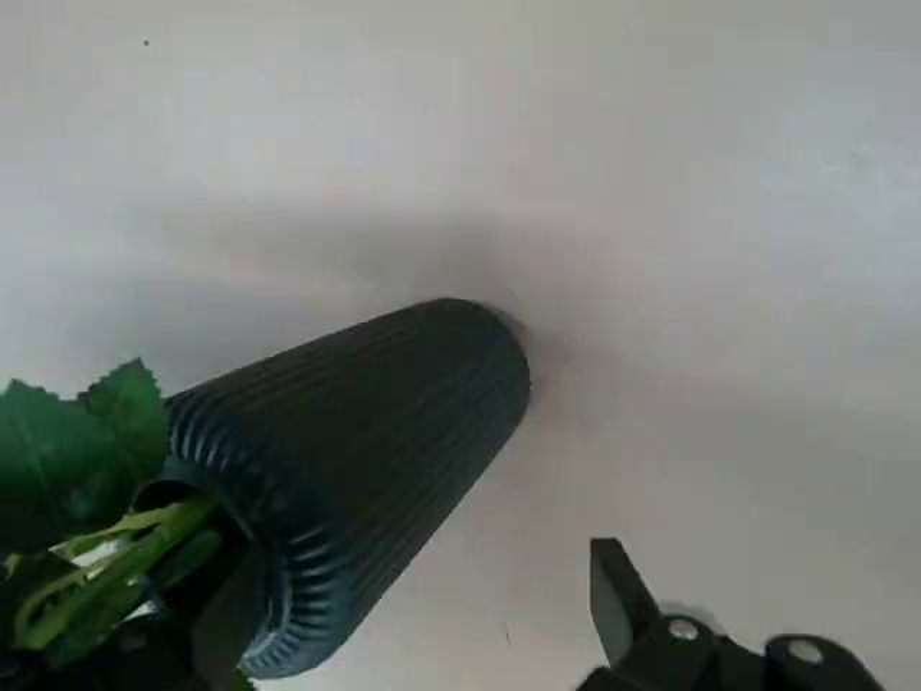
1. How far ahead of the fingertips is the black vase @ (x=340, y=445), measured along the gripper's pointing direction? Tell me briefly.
22 mm along the approach axis.
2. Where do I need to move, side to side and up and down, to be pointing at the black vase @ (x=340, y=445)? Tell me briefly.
Correction is 30 mm to the left and 22 mm up.
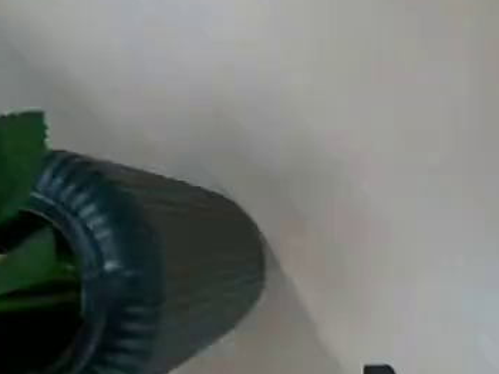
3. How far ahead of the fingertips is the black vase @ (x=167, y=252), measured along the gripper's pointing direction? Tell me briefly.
52 mm along the approach axis.
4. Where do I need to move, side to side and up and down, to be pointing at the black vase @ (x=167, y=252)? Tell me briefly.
Correction is 17 mm to the left and 21 mm up.
